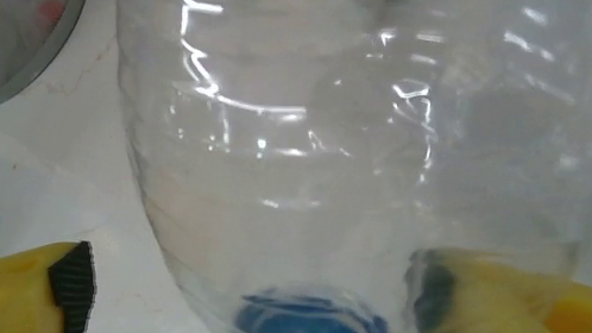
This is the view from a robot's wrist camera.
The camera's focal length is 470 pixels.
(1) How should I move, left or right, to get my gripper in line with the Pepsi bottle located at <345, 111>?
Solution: Right.
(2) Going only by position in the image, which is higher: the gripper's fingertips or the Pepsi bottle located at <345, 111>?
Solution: The Pepsi bottle located at <345, 111>.
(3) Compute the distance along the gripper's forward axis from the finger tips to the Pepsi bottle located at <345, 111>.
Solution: Approximately 7.2 inches.
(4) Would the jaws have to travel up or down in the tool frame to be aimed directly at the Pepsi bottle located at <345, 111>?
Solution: Down.
